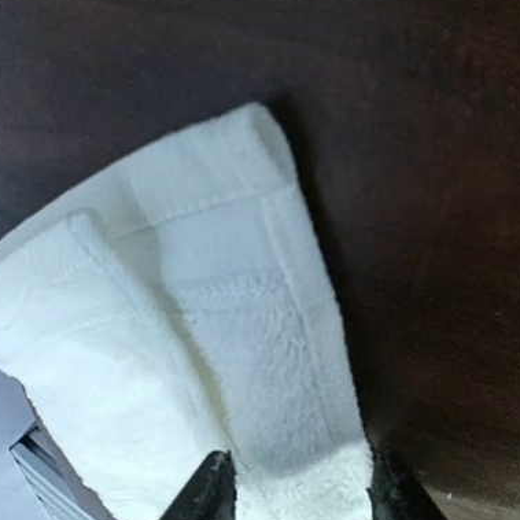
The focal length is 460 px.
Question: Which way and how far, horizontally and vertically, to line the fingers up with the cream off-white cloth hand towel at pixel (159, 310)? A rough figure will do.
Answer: 0.03 metres to the left, 0.03 metres up

